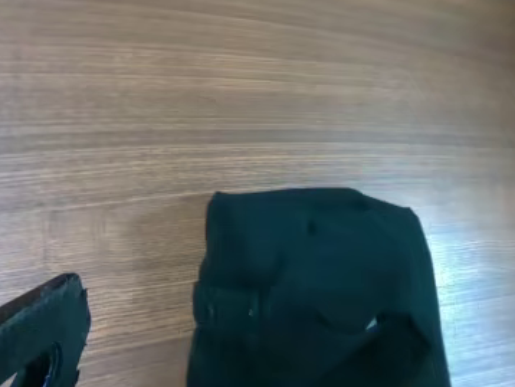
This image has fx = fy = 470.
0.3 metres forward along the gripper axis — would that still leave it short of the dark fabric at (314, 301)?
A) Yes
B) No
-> B)
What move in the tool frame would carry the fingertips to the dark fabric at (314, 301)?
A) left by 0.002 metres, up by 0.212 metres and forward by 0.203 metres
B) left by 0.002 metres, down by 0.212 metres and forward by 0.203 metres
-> B)
